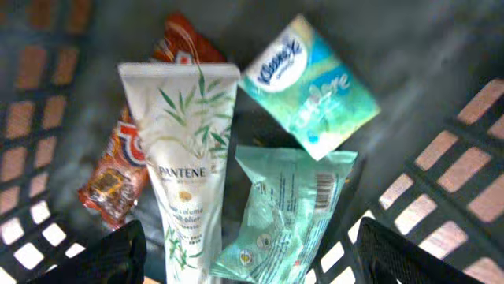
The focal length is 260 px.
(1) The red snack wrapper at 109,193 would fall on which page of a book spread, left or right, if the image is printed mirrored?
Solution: right
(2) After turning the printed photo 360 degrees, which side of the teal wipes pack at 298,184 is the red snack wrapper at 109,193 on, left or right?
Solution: left
